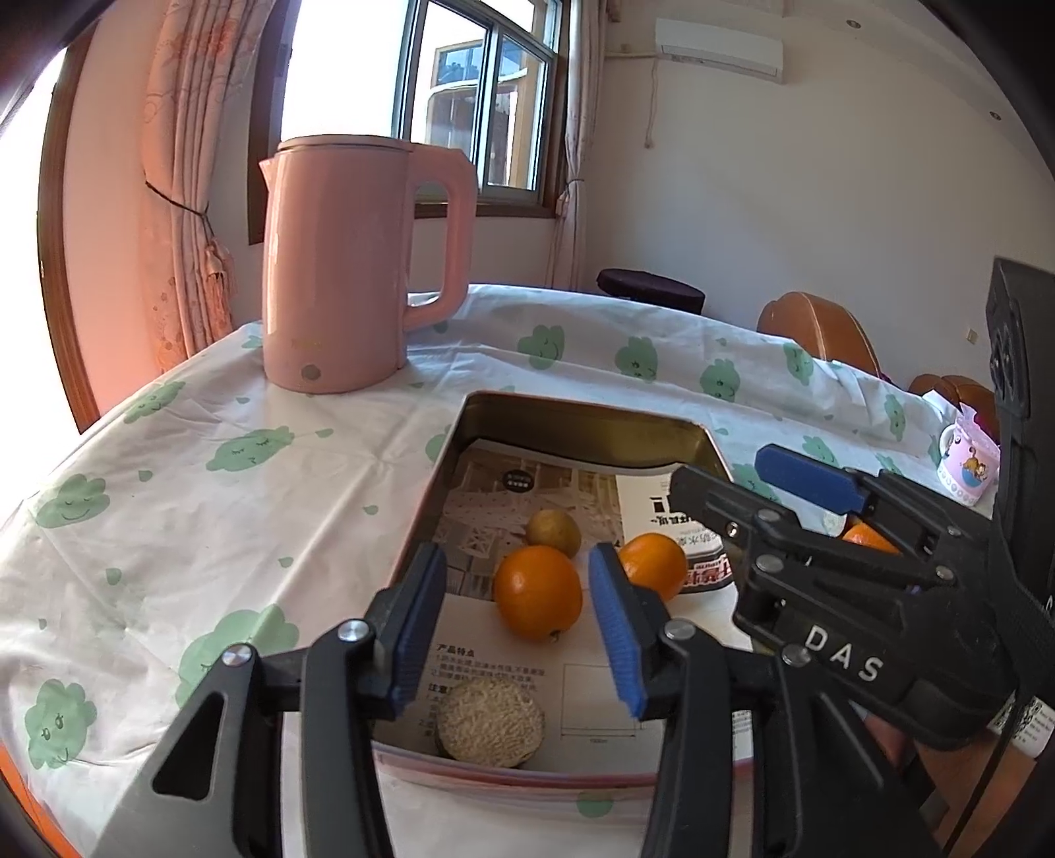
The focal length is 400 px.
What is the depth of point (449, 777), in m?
0.082
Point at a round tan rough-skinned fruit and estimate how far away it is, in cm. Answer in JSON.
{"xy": [554, 528], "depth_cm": 18.3}
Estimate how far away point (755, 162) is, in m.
1.587
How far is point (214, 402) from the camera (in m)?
0.262
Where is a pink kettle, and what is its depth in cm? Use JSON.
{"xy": [338, 230], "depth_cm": 25.1}
